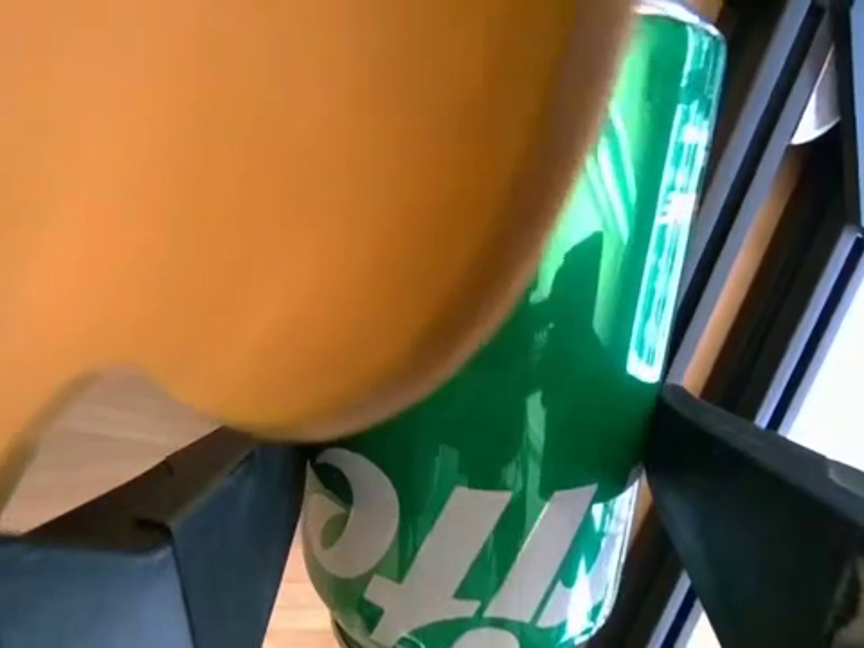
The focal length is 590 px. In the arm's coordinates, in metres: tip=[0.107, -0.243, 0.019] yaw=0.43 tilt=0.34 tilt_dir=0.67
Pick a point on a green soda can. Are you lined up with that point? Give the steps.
Green soda can: pixel (515, 414)
Spot straight below the gripper: (479, 423)
Offset right in the image: about -0.007 m (measured parallel to the ground, though from here the point appears right of the landing spot)
Offset up in the image: about 0.014 m
Image right, in the arm's axes = (cos(yaw), sin(yaw)) = (cos(0.43), sin(0.43)) = (0.909, 0.417)
Image up, in the arm's axes = (-sin(yaw), cos(yaw)) = (-0.417, 0.909)
Move = offset right * image right + offset up * image up = -0.007 * (0.909, 0.417) + 0.014 * (-0.417, 0.909) = (-0.012, 0.010) m
Target = tip + move = (0.107, -0.243) + (-0.012, 0.010) = (0.095, -0.233) m
Length of the move = sqrt((-0.012)^2 + 0.010^2) = 0.016 m
Lined up (within 0.02 m)? 0.016 < 0.02, so yes
